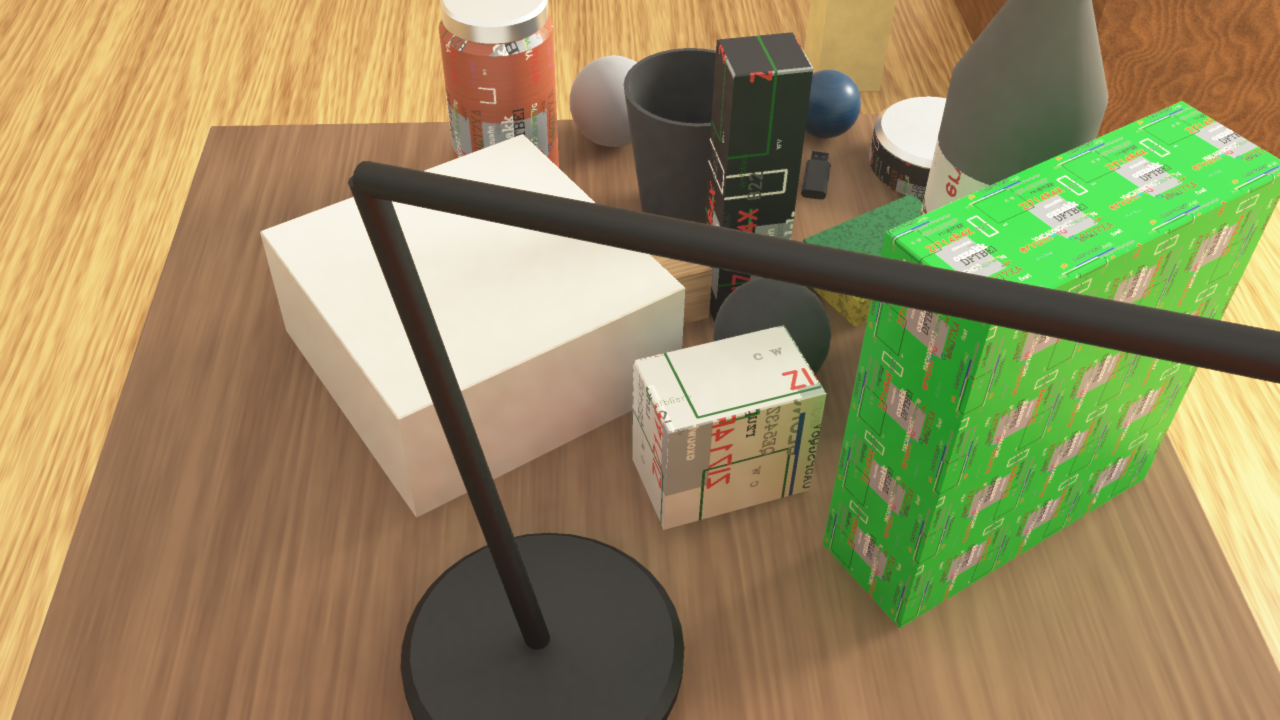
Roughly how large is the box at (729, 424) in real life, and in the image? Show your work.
Real size ≈ 10.7 cm
Endpoints: (632, 449), (824, 401)
Size in the image = √((824 − 632)² + (449 − 401)²) = 198 px
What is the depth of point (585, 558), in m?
0.61
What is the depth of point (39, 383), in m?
1.69
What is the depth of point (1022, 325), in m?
0.31
